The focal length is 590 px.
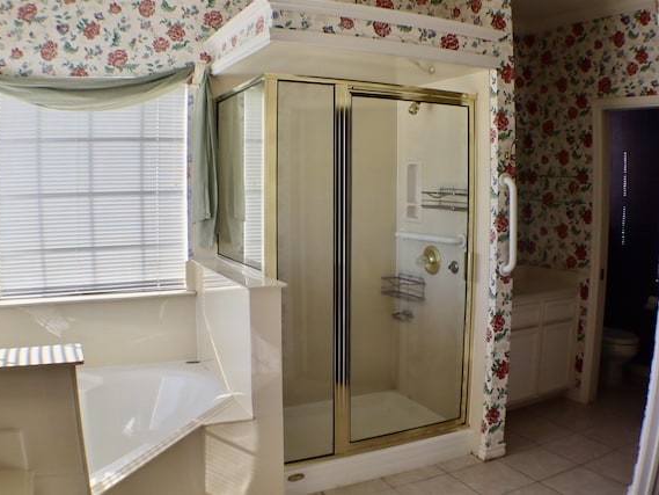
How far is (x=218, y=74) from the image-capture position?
3094 millimetres

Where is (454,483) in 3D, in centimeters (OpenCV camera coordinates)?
(61, 116, 289)

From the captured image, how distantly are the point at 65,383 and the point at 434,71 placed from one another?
2228 mm

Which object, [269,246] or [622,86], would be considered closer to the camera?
[269,246]

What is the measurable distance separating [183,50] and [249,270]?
1.25m

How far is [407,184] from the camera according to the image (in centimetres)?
318

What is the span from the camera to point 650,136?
4.70 metres

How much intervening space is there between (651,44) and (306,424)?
10.2 feet

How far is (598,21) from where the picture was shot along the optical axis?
3.91m

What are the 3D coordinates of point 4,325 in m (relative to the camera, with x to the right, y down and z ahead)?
(-1.61, 0.38, 2.89)

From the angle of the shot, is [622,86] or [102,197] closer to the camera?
[102,197]

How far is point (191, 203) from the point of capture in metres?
3.22

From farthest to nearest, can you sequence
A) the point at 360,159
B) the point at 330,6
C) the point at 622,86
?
the point at 622,86, the point at 360,159, the point at 330,6

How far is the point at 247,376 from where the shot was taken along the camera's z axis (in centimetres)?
245

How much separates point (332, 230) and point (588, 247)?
6.82ft

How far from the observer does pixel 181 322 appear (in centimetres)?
325

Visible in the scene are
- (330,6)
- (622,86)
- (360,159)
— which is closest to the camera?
(330,6)

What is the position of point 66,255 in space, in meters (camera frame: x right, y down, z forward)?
(-1.36, 0.04, 3.04)

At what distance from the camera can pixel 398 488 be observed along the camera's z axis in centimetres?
283

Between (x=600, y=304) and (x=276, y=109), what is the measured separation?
2.66m

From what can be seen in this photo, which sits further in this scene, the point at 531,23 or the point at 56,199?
the point at 531,23

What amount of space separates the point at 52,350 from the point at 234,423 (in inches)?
33.1

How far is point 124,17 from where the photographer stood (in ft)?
9.83
